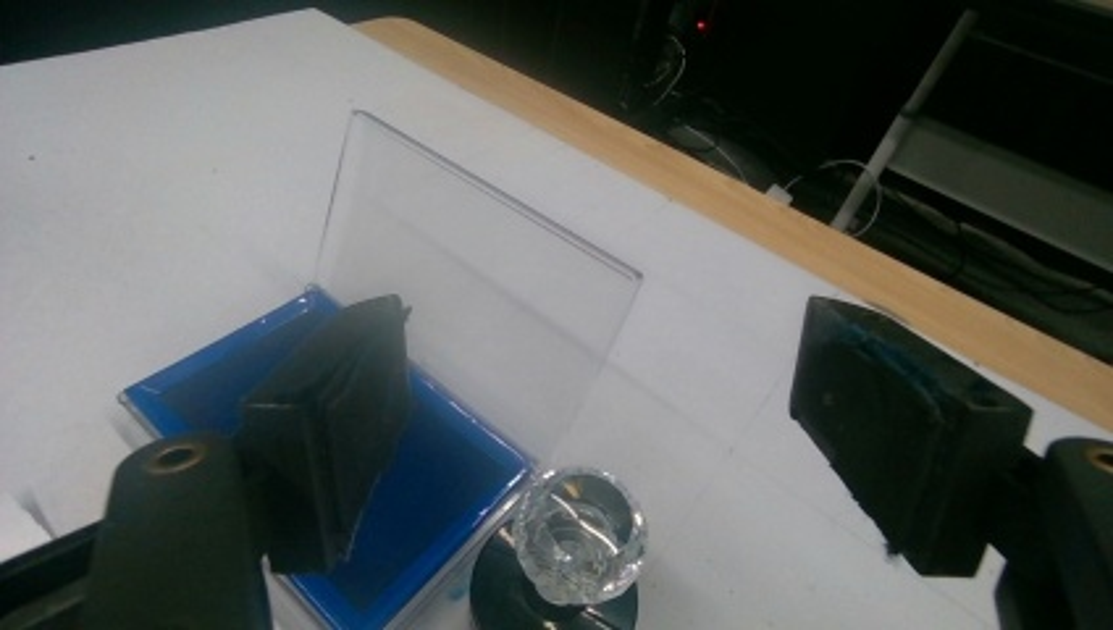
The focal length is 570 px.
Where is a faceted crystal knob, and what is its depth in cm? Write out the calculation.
Location: (578, 518)
Edge pixels: (513, 536), (644, 536)
Size in pixels = 644 - 513 = 131 px
Physical size ≈ 3.3 cm
Depth = focal length * physical size / size in pixels = 570 * 3.3 / 131 = 14.4 cm
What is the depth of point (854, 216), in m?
1.607
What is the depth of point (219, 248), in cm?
29.1
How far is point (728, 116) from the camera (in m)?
1.885
